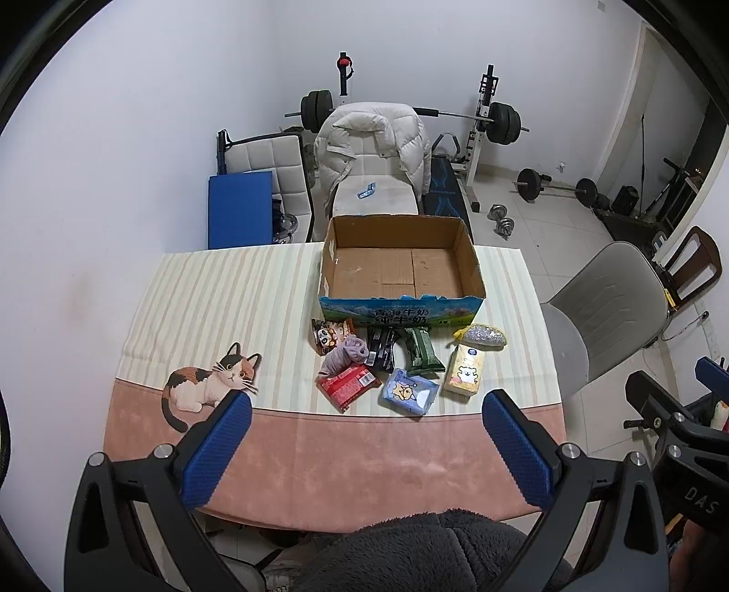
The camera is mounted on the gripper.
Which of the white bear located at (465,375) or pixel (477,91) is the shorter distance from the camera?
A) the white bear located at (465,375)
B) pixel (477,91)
A)

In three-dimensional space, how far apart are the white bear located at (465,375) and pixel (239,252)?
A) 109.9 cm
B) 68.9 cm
B)

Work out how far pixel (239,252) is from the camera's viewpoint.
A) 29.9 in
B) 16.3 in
A)

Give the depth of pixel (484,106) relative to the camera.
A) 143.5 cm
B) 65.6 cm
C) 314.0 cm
A)

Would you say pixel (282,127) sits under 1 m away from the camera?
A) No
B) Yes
A)

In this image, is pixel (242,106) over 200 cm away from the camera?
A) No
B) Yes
A)

